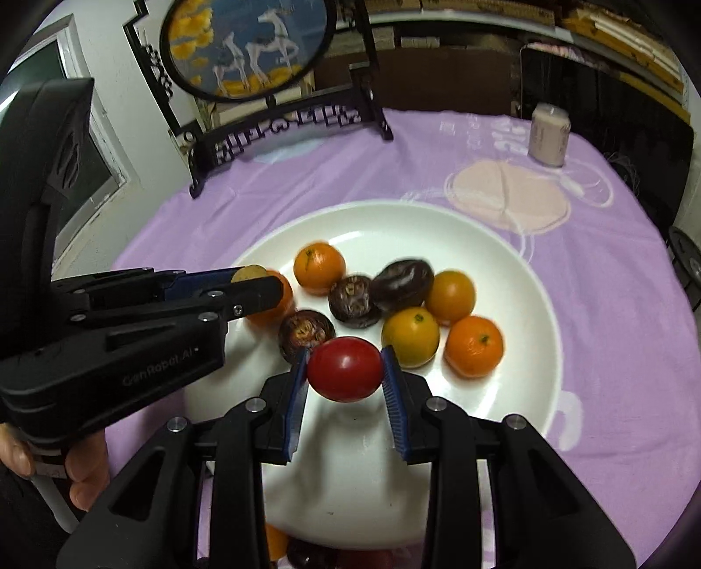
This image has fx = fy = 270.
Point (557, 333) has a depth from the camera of 12.5 centimeters.
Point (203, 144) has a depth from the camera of 42.1 centimeters.
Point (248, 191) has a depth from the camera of 38.3 centimeters.
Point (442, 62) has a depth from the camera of 70.7 centimeters.
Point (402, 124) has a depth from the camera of 43.8 centimeters.
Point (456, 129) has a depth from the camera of 40.0 centimeters.
